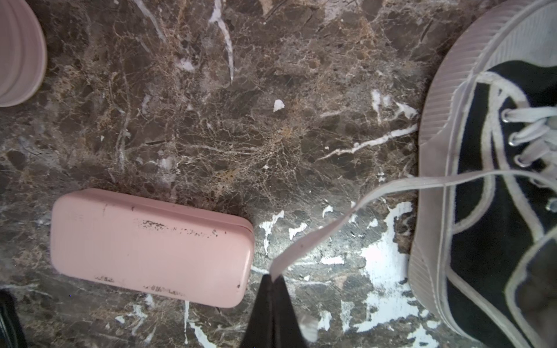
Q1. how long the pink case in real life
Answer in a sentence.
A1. I'd say 16.2 centimeters.

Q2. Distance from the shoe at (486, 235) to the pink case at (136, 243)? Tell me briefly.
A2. Somewhere around 25.5 centimeters.

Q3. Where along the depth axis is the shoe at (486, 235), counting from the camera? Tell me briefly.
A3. Estimated at 13.0 centimeters.

